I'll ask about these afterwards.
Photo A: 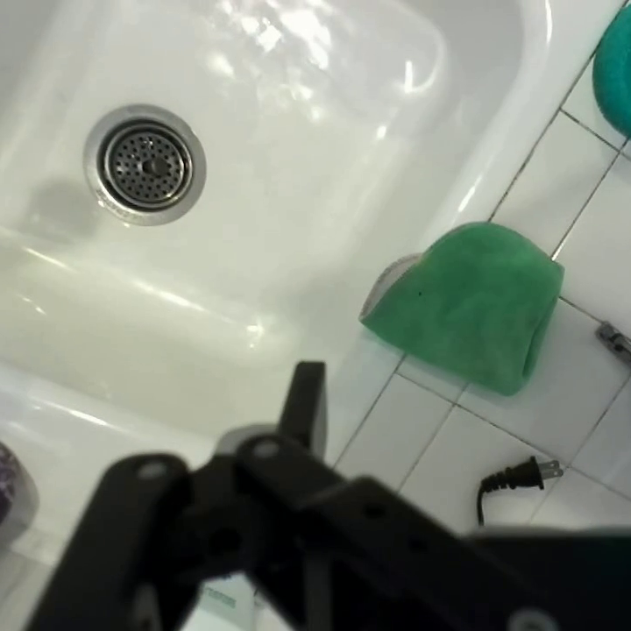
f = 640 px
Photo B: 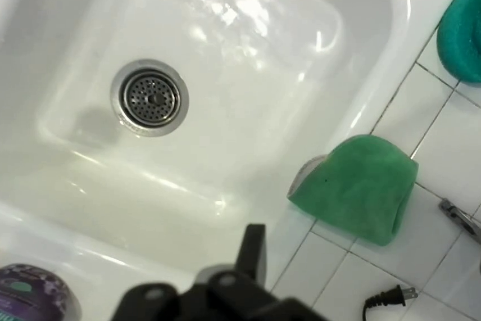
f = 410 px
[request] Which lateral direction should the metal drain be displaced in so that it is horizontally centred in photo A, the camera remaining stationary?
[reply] right
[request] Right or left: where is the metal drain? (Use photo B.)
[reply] left
